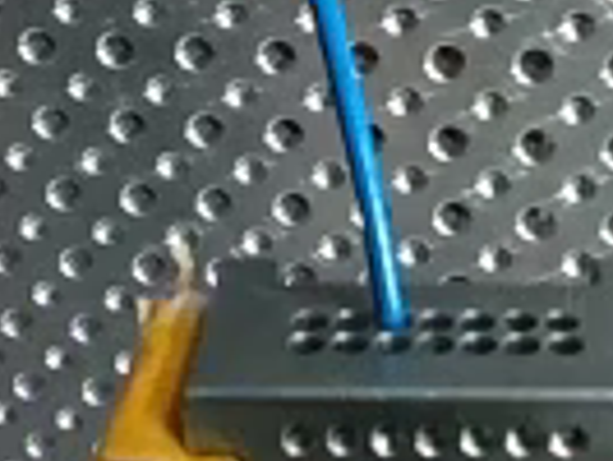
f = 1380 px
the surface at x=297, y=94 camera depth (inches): 12.8
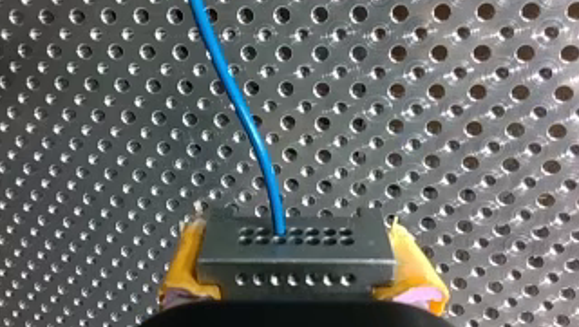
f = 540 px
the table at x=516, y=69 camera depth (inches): 10.7
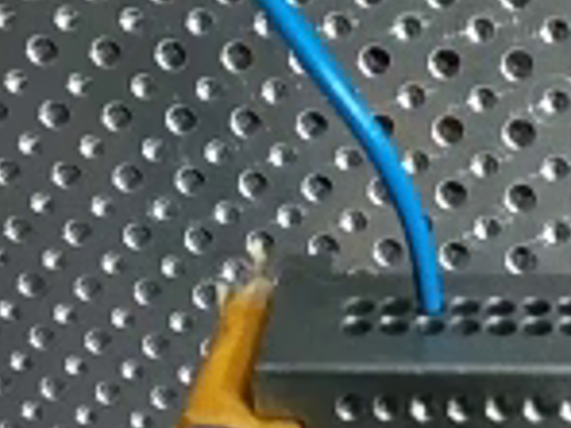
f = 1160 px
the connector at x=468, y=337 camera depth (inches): 4.5
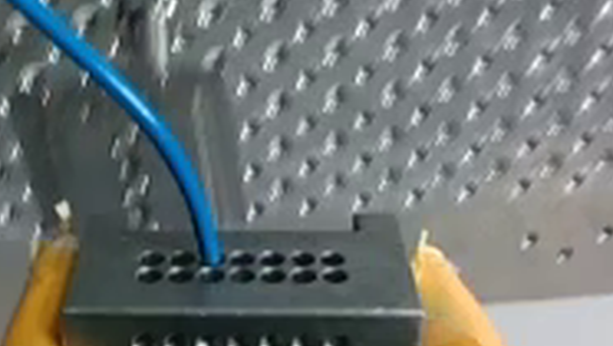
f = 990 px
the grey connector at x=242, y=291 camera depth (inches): 4.5
